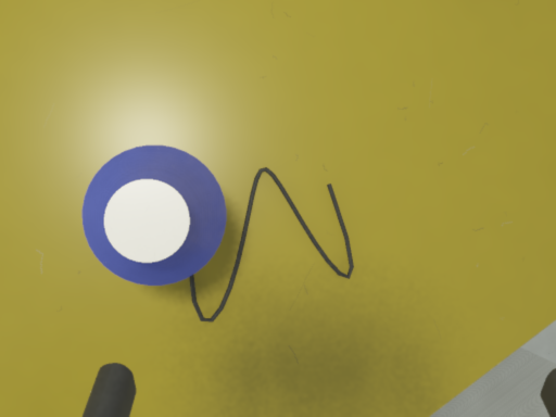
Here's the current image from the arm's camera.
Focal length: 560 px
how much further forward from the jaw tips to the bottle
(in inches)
The bottle: 3.8 in.
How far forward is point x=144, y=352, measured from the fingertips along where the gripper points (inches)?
Close to 7.3 in.
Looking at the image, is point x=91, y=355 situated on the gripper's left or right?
Should be left.
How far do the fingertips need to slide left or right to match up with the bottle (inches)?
Maybe 2.3 in left.
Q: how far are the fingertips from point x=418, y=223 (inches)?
12.0 in.
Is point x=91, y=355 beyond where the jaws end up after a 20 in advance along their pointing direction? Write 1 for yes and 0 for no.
0
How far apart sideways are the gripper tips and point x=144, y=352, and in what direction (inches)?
I'd say 4.0 in left.
